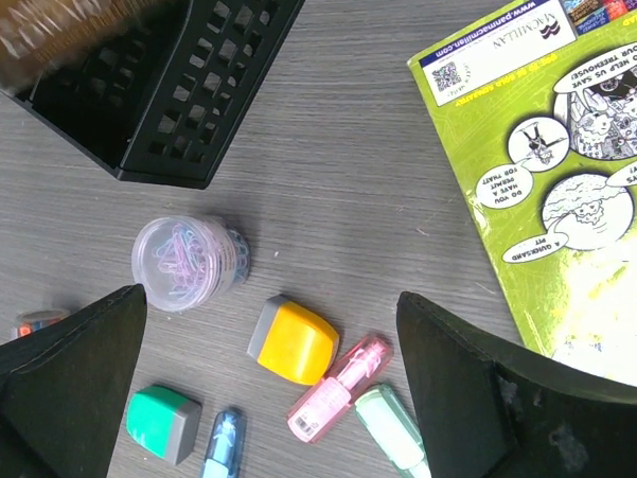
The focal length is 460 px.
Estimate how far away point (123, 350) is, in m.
0.130
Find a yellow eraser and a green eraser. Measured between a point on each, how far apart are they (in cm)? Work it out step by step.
Yellow eraser: pixel (293, 341), depth ≈ 28.6 cm
Green eraser: pixel (162, 421), depth ≈ 33.2 cm
Offset in the image plane ≈ 11.5 cm
Depth offset = 33.2 - 28.6 = 4.6 cm
Straight-line distance = sqrt(offset in the image plane^2 + depth offset^2) = sqrt(11.5^2 + 4.6^2) = 12.4 cm
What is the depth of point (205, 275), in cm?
27.4
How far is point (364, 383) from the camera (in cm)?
28.3
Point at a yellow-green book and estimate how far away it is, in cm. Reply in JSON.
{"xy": [609, 172], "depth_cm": 21.4}
